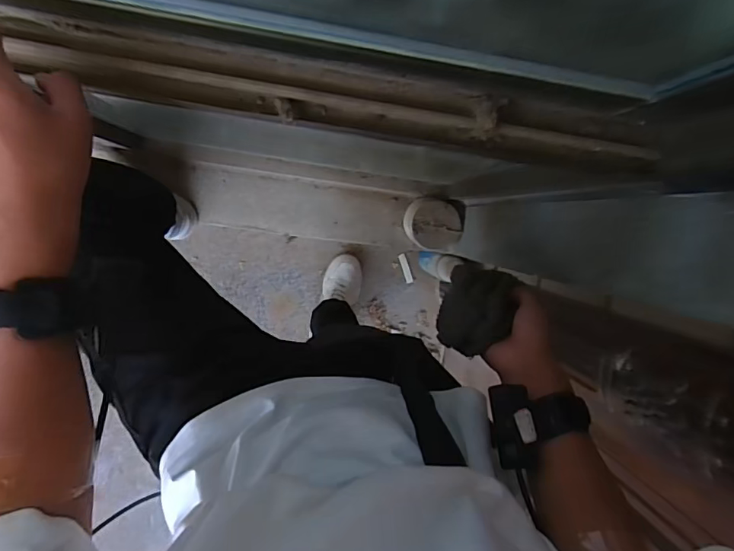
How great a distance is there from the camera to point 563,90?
1.235ft

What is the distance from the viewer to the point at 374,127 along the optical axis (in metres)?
0.411

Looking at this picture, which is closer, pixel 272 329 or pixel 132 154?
pixel 132 154

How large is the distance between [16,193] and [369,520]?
0.976 ft

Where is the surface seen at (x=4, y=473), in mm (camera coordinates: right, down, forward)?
(-209, 114, 277)

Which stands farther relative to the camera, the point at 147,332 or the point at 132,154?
the point at 132,154

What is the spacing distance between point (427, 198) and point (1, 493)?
2.808ft

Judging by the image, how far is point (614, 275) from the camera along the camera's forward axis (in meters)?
0.498

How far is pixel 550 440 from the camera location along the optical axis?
438mm

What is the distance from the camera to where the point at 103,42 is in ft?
1.222

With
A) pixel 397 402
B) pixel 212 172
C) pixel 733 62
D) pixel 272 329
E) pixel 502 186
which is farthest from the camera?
pixel 272 329

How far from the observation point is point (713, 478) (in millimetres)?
451

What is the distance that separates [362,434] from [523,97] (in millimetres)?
310

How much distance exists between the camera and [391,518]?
31.1 centimetres

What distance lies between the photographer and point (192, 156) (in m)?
0.956

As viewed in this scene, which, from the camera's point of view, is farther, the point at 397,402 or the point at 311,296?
the point at 311,296

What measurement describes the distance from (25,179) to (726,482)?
60.1 centimetres

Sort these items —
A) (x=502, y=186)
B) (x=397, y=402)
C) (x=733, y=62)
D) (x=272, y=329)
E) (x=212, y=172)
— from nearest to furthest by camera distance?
(x=733, y=62) < (x=397, y=402) < (x=502, y=186) < (x=212, y=172) < (x=272, y=329)

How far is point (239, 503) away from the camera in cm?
31.3

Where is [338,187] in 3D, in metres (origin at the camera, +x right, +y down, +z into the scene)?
(-0.059, -0.182, 0.999)

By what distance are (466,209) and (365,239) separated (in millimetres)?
221

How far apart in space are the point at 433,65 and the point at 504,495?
34.1 cm

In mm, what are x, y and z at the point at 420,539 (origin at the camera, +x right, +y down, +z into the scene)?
(33, 162, 294)
